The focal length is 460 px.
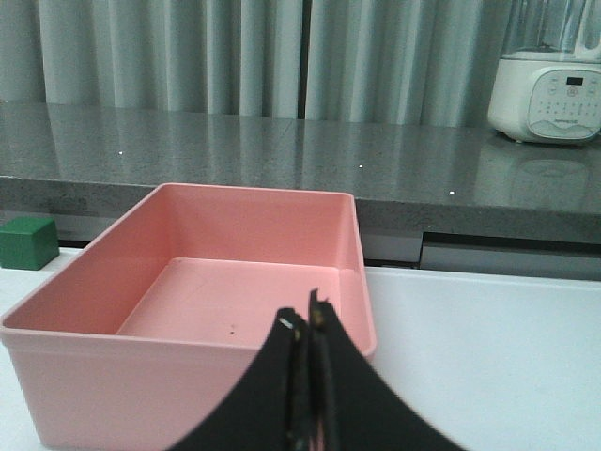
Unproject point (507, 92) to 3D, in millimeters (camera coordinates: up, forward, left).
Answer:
(242, 924, -416)

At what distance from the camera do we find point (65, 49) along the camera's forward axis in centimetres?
116.1

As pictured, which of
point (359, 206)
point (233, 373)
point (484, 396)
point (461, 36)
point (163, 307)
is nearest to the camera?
point (233, 373)

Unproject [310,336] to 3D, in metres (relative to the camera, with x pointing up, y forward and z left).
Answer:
(-0.025, 0.095, -0.003)

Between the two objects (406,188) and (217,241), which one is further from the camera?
(406,188)

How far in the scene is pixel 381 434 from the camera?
2.49 inches

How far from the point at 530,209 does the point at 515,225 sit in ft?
0.085

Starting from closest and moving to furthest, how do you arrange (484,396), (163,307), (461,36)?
(484,396) → (163,307) → (461,36)

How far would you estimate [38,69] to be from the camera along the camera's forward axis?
1231 millimetres

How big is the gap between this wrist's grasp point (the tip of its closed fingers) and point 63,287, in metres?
0.305

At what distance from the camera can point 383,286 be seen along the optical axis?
1.838 ft

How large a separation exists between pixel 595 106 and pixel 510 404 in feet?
2.314

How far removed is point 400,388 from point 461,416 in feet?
0.168

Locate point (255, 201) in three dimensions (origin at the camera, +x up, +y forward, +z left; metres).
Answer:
(0.016, 0.567, 0.051)

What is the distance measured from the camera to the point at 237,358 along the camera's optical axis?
0.926 feet

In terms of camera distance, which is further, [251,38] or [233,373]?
[251,38]

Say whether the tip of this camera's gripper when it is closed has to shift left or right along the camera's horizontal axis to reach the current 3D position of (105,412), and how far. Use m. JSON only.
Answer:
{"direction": "left", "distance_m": 0.129}

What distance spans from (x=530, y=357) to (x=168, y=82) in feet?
3.287

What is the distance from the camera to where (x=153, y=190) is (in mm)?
585

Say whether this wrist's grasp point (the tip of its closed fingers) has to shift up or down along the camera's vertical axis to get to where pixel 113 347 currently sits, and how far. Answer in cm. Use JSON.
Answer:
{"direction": "down", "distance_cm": 4.9}

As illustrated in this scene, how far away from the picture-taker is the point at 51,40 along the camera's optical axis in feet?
3.748

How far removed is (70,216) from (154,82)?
27.13 inches

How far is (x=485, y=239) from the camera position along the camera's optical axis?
597 millimetres

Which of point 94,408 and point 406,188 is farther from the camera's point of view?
point 406,188

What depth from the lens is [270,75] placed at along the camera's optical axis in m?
1.170

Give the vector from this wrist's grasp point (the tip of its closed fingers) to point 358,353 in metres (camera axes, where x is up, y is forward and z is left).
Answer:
(0.005, -0.028, -0.009)

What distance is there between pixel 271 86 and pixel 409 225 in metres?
0.717
